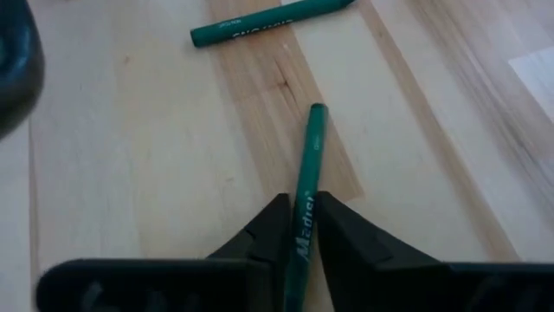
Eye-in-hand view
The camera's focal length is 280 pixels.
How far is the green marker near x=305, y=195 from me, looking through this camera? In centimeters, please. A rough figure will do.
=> ~9 cm.
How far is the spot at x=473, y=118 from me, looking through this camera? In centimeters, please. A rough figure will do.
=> ~10 cm.
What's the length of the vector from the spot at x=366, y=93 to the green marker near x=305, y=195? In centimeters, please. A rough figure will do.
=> ~5 cm.
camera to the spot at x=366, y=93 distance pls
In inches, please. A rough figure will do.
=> ~4 in.
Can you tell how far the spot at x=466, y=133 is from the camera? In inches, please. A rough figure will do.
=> ~4 in.
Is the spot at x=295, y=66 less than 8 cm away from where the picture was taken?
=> No.
